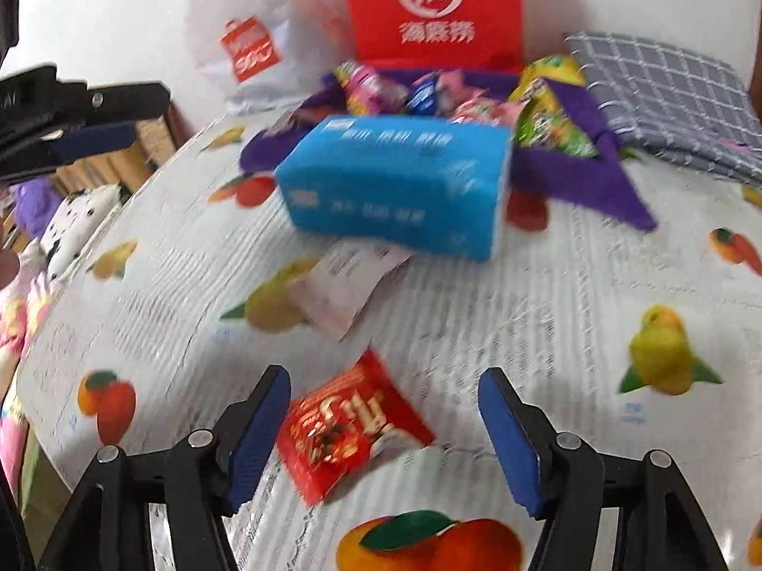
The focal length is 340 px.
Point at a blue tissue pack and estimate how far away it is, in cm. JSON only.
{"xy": [422, 183], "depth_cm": 18.8}
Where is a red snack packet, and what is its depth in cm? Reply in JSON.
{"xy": [329, 433], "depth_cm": 13.5}
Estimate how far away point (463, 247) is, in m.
0.210
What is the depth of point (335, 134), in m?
0.232
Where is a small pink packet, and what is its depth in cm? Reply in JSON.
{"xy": [333, 293], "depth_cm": 19.5}
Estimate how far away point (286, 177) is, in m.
0.222
